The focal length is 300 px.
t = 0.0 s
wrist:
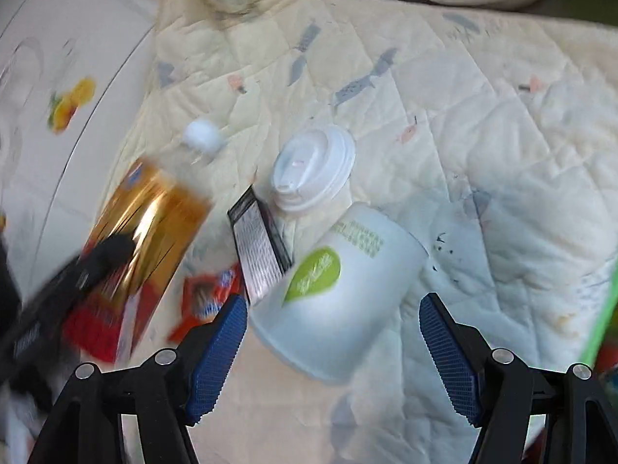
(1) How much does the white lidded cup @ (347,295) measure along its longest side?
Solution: around 3.3 in
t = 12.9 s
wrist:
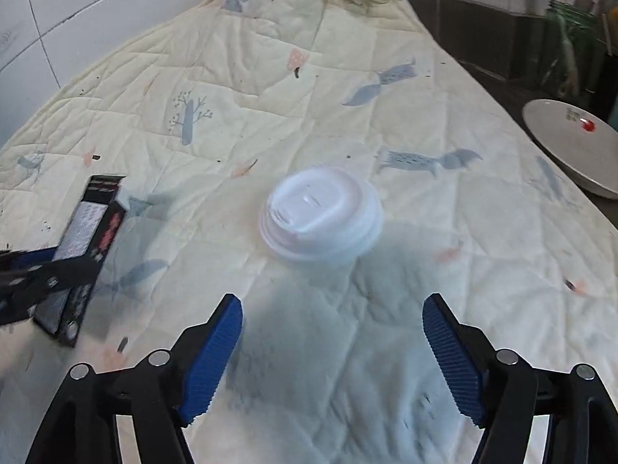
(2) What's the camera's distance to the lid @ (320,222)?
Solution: Somewhere near 7.9 in.
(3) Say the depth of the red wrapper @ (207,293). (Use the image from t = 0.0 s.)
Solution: About 11.4 in.
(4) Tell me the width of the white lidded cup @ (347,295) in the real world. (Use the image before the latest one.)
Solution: Approximately 2.2 in.
